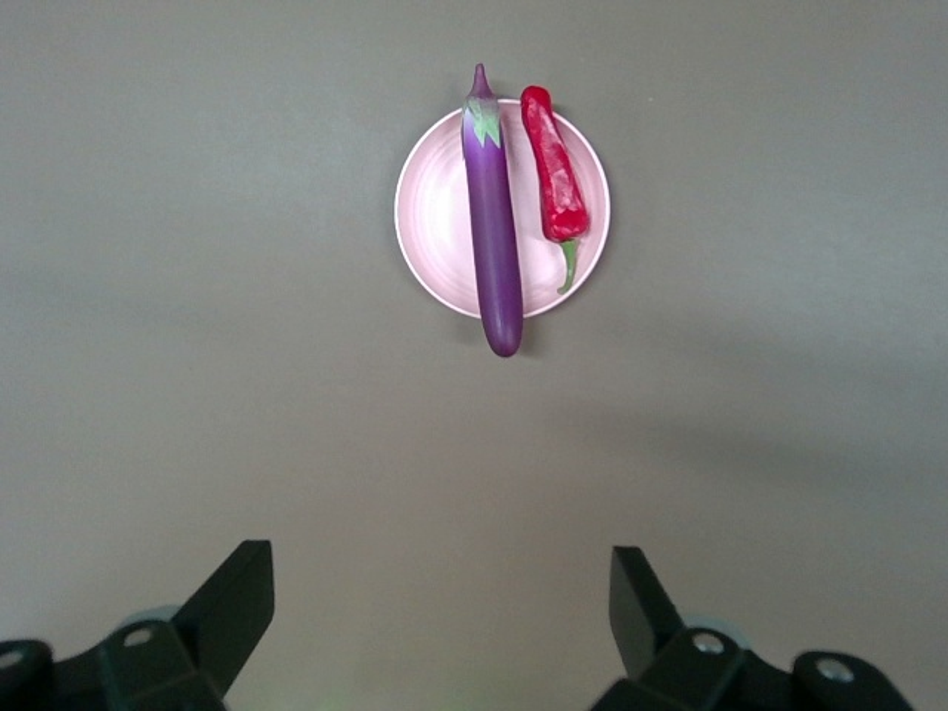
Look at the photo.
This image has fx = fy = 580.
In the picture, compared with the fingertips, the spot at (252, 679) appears lower.
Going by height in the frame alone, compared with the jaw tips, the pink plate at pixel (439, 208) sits higher.
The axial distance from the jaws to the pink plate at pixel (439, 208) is 16.0in.
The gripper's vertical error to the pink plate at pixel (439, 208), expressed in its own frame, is 6.9in up.
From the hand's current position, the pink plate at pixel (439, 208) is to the left.
